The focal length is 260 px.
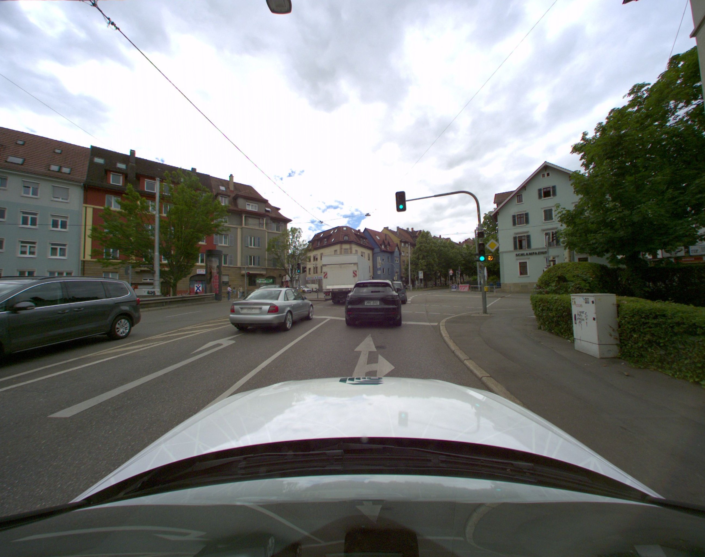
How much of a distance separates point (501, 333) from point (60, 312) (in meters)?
10.1

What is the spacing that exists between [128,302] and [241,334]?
10.9 ft

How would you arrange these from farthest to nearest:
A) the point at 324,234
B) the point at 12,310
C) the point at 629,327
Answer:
the point at 324,234
the point at 12,310
the point at 629,327

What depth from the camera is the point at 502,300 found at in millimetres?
20165

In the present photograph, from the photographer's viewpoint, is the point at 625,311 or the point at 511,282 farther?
the point at 511,282

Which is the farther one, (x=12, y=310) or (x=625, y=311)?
(x=12, y=310)

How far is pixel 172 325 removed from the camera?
9.60 metres

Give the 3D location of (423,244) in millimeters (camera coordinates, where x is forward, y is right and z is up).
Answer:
(56482, 14101, 6801)

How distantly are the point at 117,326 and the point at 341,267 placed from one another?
40.1ft

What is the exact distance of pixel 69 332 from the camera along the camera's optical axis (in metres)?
5.91

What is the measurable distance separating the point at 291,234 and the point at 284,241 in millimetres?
5399

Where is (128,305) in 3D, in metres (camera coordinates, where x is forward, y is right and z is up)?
(7.49, -6.50, -0.79)

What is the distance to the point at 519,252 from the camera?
35.7m

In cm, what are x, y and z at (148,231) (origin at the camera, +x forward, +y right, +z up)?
(2028, -1603, 348)

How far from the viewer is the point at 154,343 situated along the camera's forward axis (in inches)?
251

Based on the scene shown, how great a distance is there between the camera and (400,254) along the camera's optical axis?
77.5m

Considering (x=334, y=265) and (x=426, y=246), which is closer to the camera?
(x=334, y=265)

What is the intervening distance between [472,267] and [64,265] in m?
78.0

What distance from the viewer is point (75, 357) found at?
5.31 m

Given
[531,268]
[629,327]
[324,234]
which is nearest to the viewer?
[629,327]

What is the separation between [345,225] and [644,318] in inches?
2473

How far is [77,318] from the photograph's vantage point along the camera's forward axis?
602 cm

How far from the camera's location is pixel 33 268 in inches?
1148
